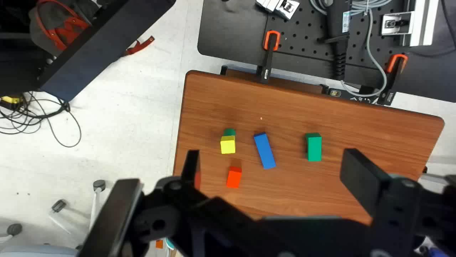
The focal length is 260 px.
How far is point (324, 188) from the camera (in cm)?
66.8
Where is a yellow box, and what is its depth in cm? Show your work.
Location: (227, 141)
Opposite edges: (227, 135), (228, 153)
Size in pixels = √((228 − 227)² + (153 − 135)²) = 18 px
True size ≈ 3.8 cm
Distance = focal length × true size ÷ size in pixels = 260 × 3.8 ÷ 18 = 54.9 cm
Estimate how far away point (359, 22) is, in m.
0.528
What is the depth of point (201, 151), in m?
0.659
